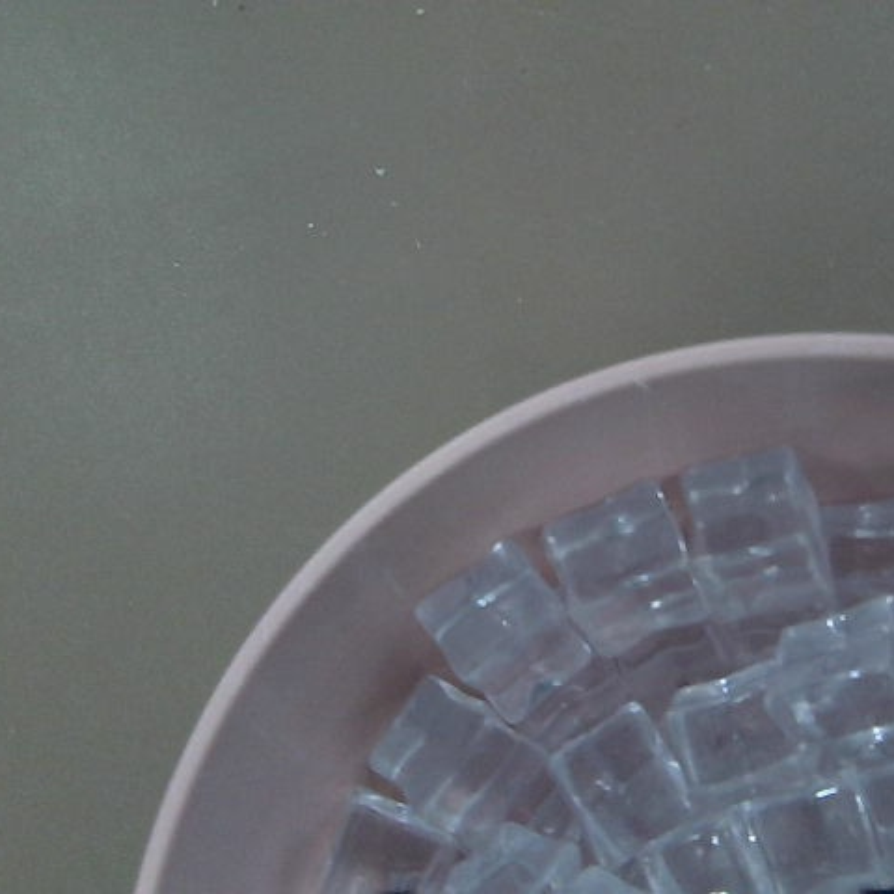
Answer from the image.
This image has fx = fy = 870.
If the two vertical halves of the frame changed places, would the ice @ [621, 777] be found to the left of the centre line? Yes
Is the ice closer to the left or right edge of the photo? Right
